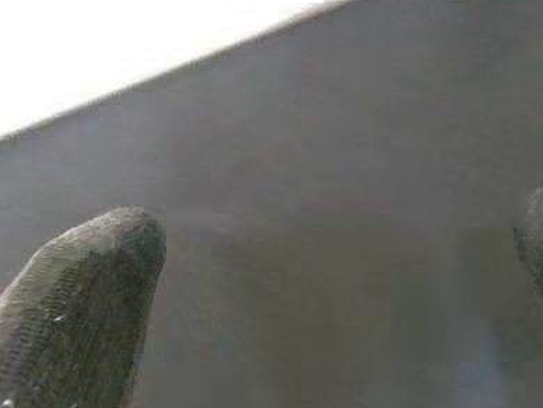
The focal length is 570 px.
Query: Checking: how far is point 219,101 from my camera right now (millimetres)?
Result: Roughly 141 mm from the viewpoint.
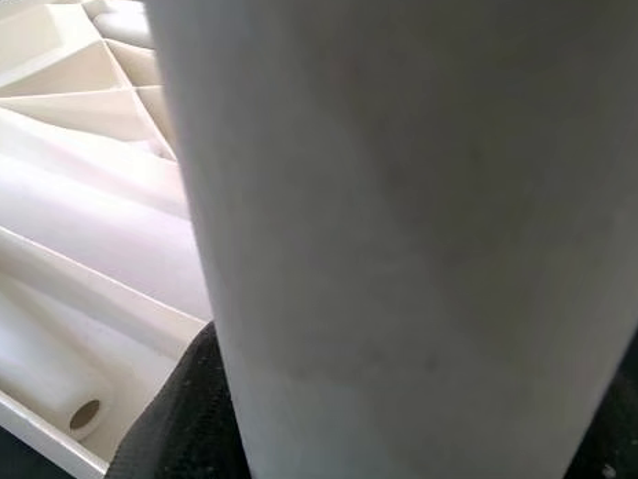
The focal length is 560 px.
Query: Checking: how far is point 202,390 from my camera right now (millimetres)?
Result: Roughly 66 mm from the viewpoint.
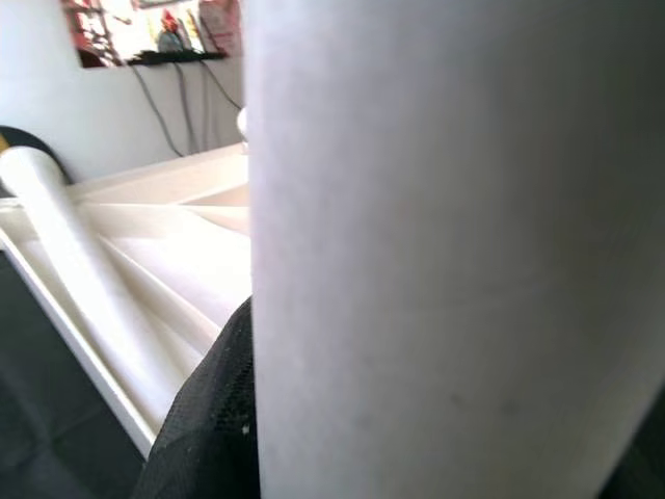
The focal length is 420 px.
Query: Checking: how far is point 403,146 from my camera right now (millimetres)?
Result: Roughly 51 mm from the viewpoint.
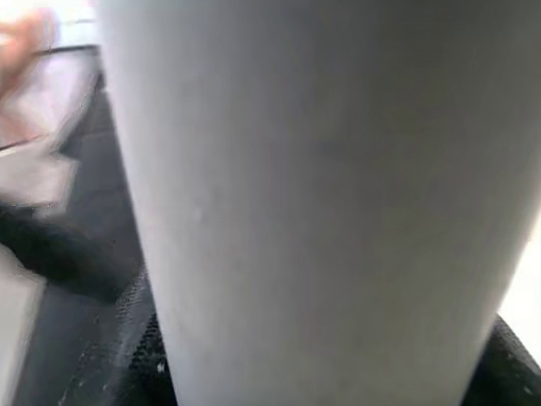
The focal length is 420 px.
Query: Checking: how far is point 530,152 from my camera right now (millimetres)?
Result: Roughly 48 mm from the viewpoint.
